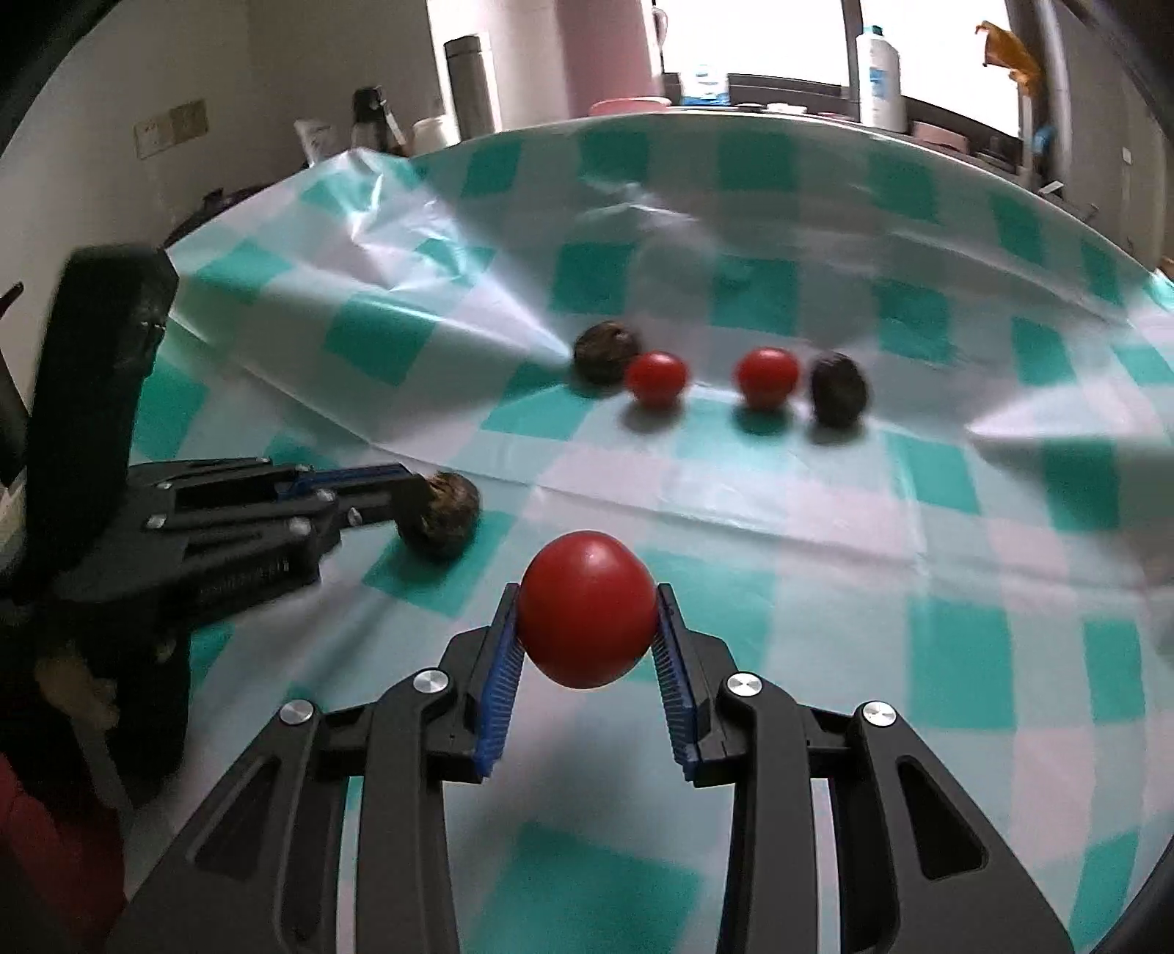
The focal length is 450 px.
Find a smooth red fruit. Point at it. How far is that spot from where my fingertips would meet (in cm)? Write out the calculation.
Where the fingertips would meet: pixel (592, 610), depth ≈ 12.9 cm
Smooth red fruit: pixel (585, 597), depth ≈ 9.6 cm
Forward = object depth − fingertip depth = 9.6 − 12.9 = -3.3 cm
Right of the fingertips ≈ -0.2 cm
Down from the fingertips ≈ -1.2 cm
Straight-line distance = √(forward² + right² + down²) = √((-3.3)² + (-0.2)² + (-1.2)²) = 3.5 cm
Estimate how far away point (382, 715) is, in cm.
6.2
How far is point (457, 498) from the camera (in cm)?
18.4
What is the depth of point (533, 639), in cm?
9.8
